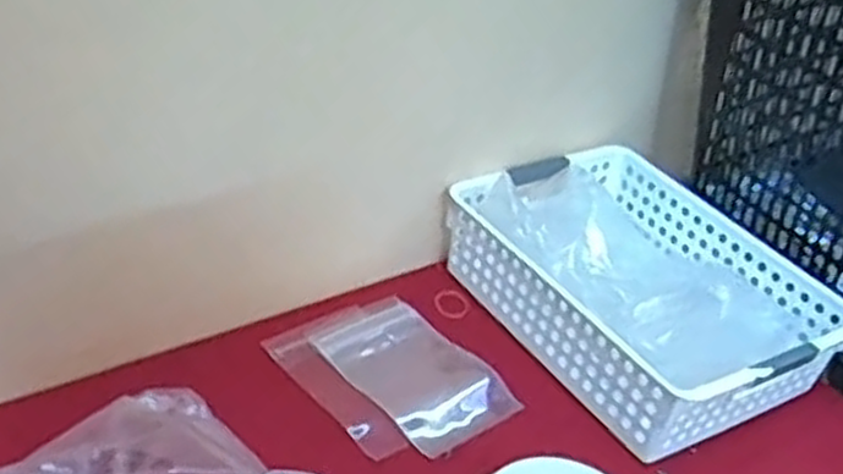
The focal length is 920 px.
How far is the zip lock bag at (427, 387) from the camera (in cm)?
73.4
